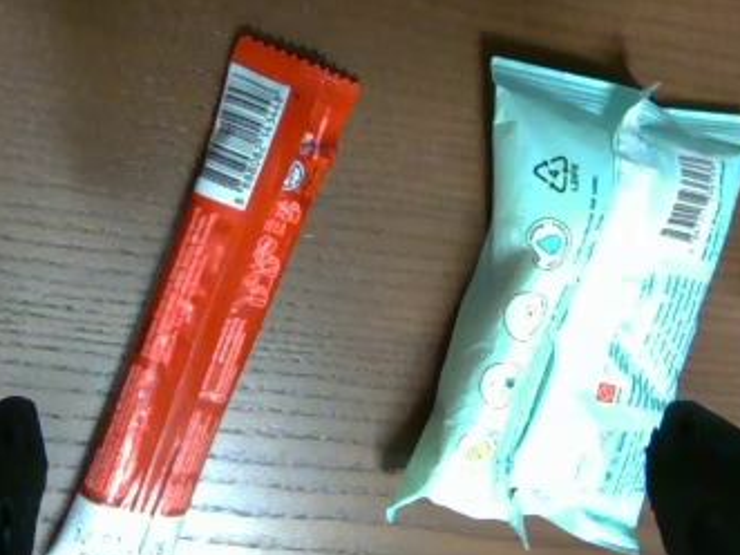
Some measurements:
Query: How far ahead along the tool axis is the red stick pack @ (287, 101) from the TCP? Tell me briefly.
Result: It's 0.101 metres.
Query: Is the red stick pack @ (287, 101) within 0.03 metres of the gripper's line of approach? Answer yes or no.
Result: yes
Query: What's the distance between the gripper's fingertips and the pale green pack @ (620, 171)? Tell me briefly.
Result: About 0.120 metres.
